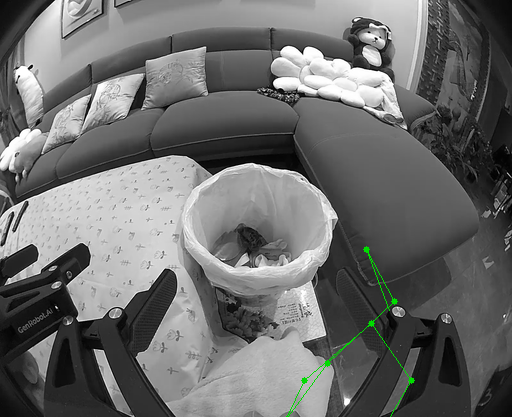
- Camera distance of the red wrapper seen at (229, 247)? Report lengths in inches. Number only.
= 17.0
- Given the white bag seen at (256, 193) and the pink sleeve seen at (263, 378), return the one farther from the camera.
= white bag
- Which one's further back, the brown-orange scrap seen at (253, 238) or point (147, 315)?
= brown-orange scrap seen at (253, 238)
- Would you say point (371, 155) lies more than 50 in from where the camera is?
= nope
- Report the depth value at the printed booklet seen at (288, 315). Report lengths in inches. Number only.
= 17.9
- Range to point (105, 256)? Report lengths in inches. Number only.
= 11.2
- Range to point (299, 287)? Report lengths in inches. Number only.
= 19.7
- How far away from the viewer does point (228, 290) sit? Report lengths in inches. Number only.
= 11.6
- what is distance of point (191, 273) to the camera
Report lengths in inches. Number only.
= 11.2
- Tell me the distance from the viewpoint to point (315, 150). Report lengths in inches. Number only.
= 26.6
